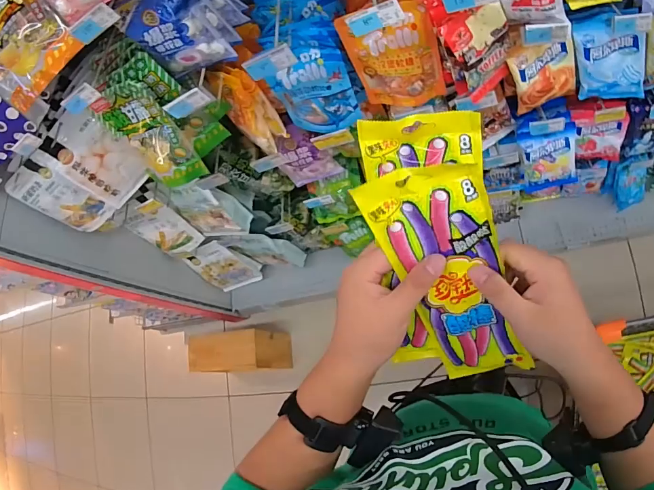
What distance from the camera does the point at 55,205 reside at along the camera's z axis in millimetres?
915

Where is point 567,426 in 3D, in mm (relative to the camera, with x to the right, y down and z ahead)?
(233, 170, 324)

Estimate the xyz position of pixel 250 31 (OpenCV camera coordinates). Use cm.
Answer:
(-15.4, -43.7, 76.1)

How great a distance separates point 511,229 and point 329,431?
1.131 meters

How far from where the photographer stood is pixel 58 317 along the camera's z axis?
8.135 feet

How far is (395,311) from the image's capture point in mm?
335

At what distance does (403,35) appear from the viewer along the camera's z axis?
2.108 ft

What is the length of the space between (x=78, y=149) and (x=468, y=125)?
33.05 inches

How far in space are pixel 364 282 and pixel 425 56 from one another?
51.9 centimetres

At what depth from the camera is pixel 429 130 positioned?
31.7cm

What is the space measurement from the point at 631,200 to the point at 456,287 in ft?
3.620

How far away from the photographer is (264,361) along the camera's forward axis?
153.2 centimetres

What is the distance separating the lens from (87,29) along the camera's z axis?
0.459 meters

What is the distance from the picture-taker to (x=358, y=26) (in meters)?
0.544

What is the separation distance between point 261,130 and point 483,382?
63.2 cm

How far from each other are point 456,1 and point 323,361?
0.501m

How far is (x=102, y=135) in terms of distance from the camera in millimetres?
799

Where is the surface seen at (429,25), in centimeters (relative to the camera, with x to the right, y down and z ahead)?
(17.3, -37.4, 62.4)
